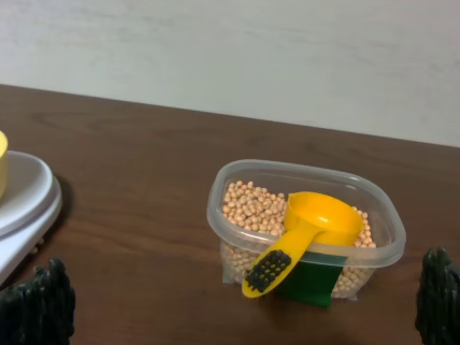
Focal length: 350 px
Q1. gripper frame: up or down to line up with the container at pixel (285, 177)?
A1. down

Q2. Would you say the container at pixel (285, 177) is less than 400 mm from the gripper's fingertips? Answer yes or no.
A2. yes

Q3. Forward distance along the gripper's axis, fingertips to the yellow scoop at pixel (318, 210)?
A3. 189 mm

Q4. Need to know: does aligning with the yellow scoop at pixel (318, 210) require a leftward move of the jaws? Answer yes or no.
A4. no

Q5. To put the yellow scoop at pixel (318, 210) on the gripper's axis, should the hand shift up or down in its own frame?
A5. down

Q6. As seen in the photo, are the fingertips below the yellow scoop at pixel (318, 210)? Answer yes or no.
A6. yes

